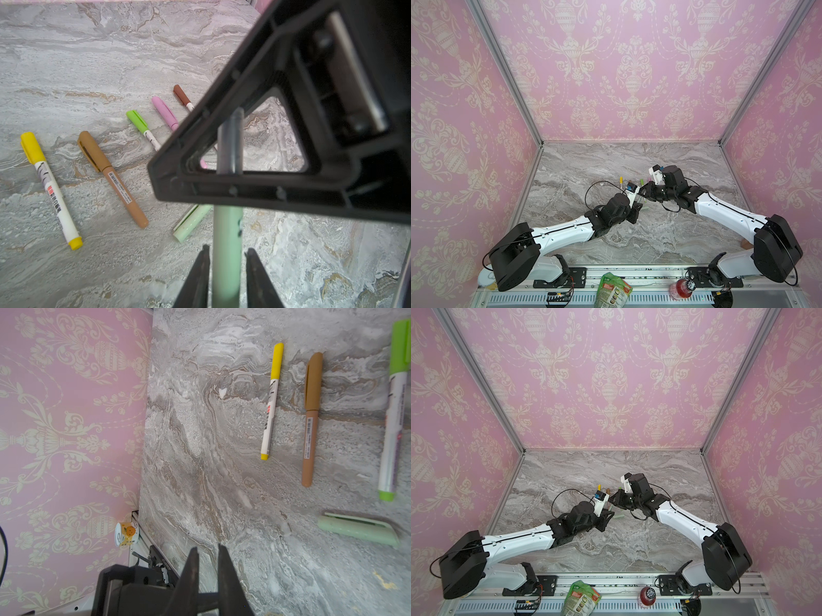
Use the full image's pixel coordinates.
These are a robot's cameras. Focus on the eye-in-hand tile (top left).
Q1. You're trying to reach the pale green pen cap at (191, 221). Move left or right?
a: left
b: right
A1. a: left

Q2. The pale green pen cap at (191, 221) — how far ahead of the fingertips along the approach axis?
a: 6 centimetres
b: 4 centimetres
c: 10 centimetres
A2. c: 10 centimetres

